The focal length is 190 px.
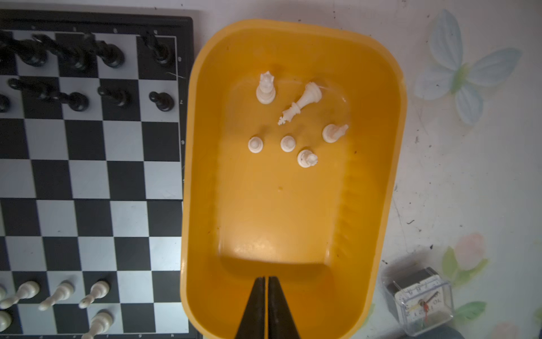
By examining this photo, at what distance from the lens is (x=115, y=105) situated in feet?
0.582

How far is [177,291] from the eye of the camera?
0.205 meters

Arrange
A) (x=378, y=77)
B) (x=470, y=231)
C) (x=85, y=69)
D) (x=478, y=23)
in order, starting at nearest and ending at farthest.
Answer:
(x=378, y=77) → (x=85, y=69) → (x=478, y=23) → (x=470, y=231)

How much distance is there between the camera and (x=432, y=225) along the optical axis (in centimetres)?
22.7

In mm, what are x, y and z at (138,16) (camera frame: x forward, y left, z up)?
(169, 114, 136)

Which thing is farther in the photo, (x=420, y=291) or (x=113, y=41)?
(x=420, y=291)

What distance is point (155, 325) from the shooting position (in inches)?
8.26

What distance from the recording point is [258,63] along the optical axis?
0.562 feet

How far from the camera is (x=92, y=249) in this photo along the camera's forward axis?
0.639 feet

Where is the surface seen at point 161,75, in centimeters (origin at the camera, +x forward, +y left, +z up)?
(17.6, 9.7, 9.1)

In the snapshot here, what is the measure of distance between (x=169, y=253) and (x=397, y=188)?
26.2 cm

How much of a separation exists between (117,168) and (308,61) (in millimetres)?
203

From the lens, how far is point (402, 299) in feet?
0.687

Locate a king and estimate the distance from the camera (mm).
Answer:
(302, 102), 188 mm

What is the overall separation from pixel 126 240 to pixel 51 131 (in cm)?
11.9

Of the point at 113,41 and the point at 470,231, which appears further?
the point at 470,231

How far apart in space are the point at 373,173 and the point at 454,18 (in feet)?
0.607

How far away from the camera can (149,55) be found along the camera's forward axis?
0.570 feet
